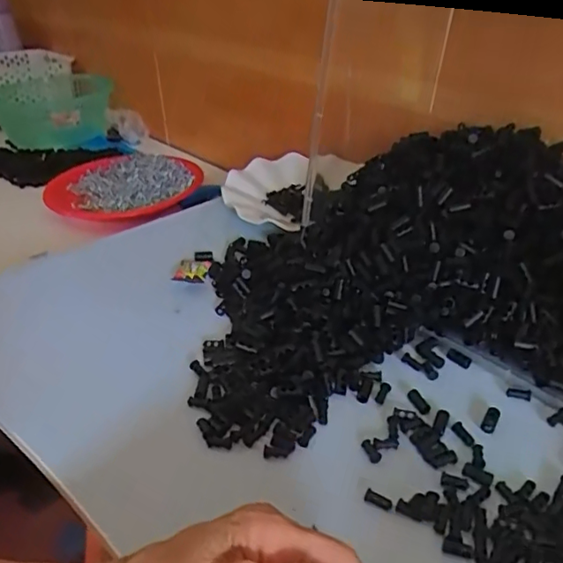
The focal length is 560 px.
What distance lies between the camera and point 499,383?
418 millimetres

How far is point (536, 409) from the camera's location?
15.64 inches

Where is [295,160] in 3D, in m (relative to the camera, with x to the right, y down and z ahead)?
(0.017, -0.151, 0.701)

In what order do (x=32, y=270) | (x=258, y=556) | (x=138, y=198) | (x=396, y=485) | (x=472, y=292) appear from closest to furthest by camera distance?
(x=258, y=556), (x=396, y=485), (x=472, y=292), (x=32, y=270), (x=138, y=198)

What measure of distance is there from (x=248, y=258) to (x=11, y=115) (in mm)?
811

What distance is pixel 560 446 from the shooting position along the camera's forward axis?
1.200 ft

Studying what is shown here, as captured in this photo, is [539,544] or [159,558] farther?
[539,544]

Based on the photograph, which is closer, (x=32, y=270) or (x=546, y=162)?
(x=546, y=162)

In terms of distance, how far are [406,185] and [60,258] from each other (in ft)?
1.443

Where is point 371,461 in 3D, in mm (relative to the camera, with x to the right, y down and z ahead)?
(58, 116, 364)

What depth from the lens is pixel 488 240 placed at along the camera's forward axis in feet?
1.522

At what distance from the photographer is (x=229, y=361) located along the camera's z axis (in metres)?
0.434

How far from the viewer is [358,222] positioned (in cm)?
50.9

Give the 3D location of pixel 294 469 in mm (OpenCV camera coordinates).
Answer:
(8, 120, 362)

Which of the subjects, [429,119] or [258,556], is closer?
[258,556]

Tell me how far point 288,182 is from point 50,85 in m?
0.748

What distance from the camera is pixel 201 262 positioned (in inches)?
21.68

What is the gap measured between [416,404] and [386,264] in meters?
0.133

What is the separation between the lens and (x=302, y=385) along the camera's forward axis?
15.99 inches

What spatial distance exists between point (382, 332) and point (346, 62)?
344 mm

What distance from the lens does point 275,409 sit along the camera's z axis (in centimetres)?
39.6

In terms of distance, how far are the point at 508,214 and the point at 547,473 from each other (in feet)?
0.688

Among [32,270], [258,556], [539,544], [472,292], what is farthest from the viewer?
[32,270]
